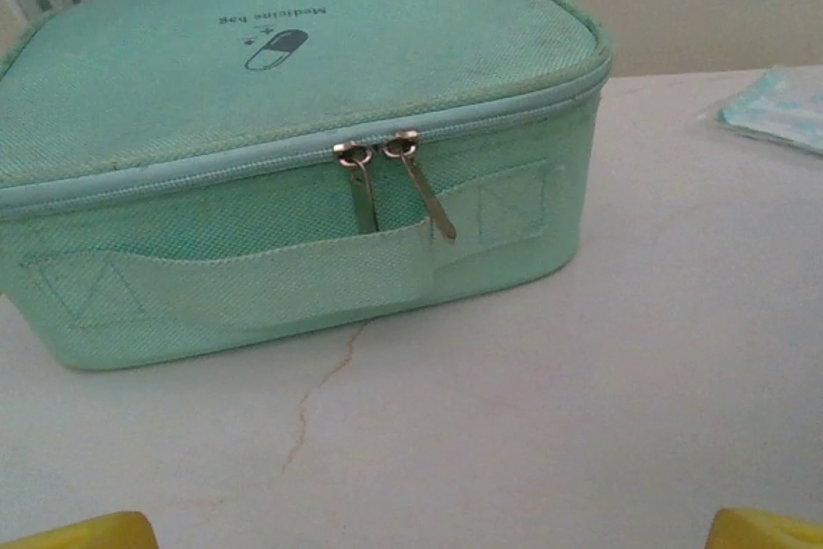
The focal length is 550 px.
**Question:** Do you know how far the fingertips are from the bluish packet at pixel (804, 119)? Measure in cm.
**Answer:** 33.8

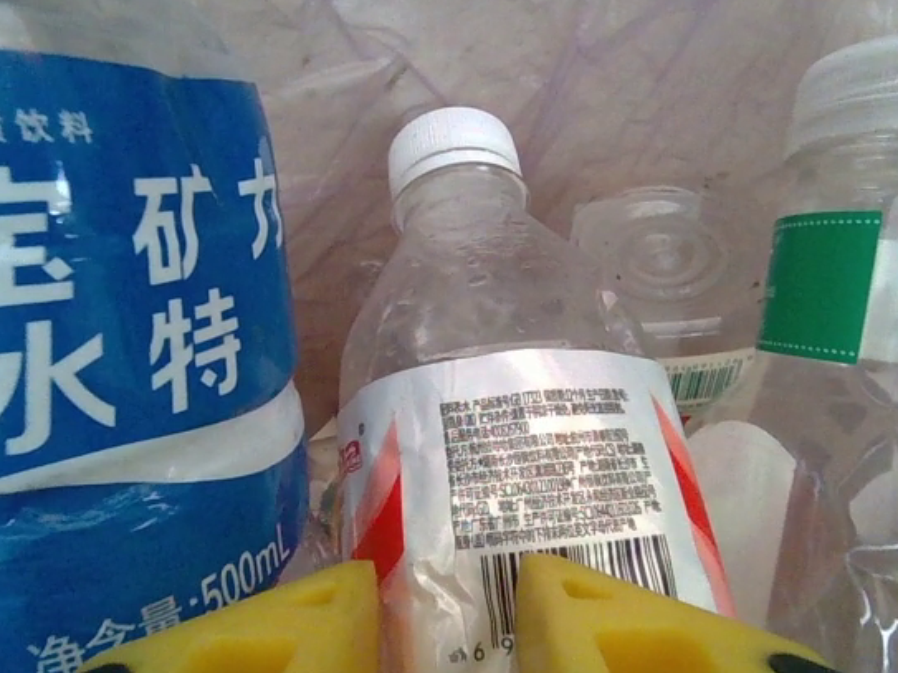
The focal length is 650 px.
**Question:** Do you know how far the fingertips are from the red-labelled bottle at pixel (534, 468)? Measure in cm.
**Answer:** 2.2

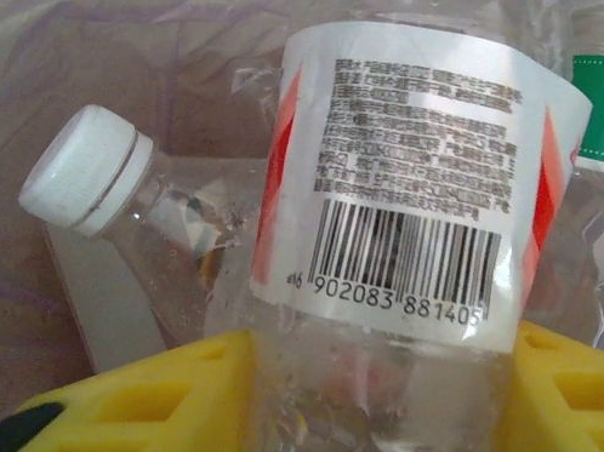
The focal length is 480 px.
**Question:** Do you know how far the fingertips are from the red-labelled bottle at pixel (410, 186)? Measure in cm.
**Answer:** 4.3

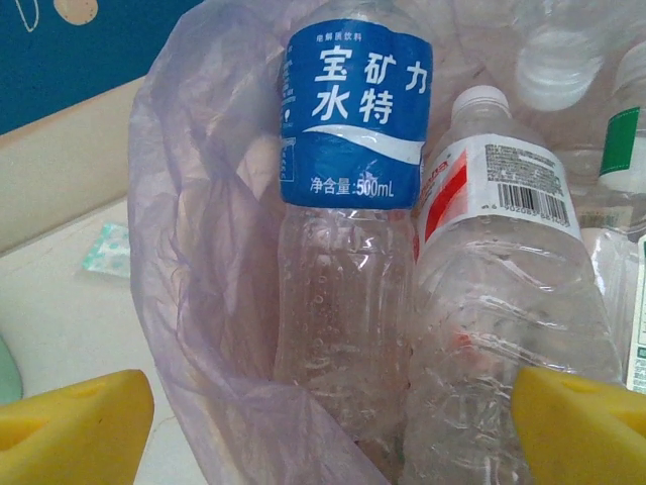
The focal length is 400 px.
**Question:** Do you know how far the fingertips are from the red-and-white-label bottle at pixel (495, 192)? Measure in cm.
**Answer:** 10.4

